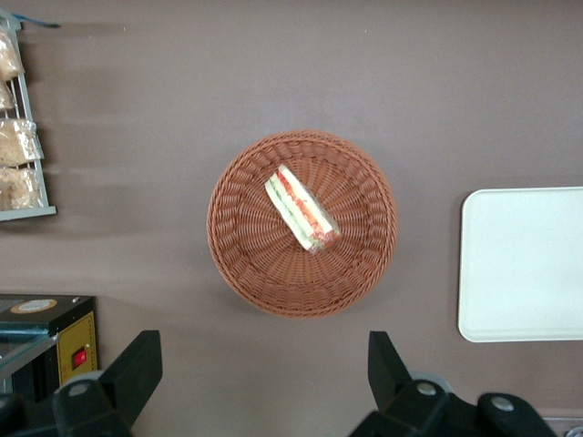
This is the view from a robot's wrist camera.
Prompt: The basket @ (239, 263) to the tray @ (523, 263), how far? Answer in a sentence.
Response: The 3D distance between the basket and the tray comes to 48.2cm.

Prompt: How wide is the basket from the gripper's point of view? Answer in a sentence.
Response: Edge to edge, the basket spans 29.0cm.

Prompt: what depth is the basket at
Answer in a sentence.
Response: From the lens, the basket is about 58.3cm away.

